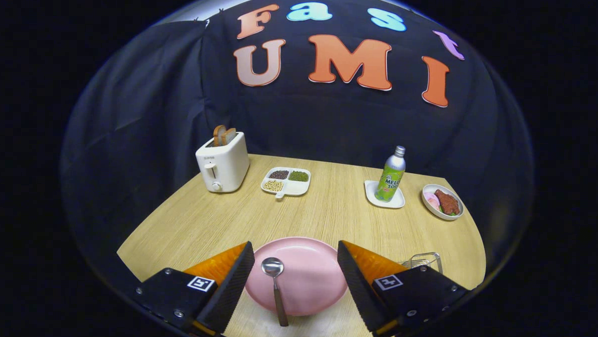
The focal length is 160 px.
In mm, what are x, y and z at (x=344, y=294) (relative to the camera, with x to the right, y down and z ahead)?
(80, 244, 188)

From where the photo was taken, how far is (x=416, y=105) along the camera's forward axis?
513mm

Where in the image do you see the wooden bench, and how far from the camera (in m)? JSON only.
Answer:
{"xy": [322, 207], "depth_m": 0.436}

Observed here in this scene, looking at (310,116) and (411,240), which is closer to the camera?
(411,240)

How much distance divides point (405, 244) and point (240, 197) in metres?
0.48

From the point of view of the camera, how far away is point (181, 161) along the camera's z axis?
780 mm

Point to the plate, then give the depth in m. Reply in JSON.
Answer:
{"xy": [307, 279], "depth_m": 0.233}

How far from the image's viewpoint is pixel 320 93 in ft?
2.02

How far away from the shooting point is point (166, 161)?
0.70 m

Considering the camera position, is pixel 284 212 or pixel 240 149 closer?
pixel 284 212

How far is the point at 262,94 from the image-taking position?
26.87 inches

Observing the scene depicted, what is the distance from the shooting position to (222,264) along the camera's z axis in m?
0.09

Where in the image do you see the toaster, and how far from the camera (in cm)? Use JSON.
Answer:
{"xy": [222, 163], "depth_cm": 42.6}

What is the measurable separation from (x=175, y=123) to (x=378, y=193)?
1.02 metres

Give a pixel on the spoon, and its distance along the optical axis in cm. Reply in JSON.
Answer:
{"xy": [275, 287], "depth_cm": 21.3}

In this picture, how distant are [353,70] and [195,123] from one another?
2.811 feet

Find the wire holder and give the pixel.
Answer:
(424, 260)

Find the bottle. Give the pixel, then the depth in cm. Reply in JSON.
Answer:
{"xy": [391, 176], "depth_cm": 39.2}

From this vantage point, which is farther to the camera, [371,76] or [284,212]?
[371,76]

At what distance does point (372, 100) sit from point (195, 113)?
905 mm

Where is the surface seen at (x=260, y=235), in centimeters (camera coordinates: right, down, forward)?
(-8.9, 17.6, 33.8)

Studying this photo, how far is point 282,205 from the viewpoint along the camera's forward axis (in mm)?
441

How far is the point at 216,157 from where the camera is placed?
41.3 cm
